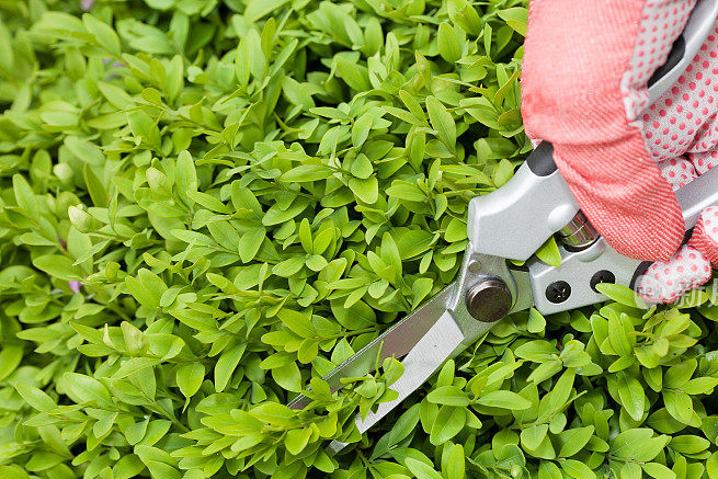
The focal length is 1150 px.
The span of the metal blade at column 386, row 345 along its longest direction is 69 mm.
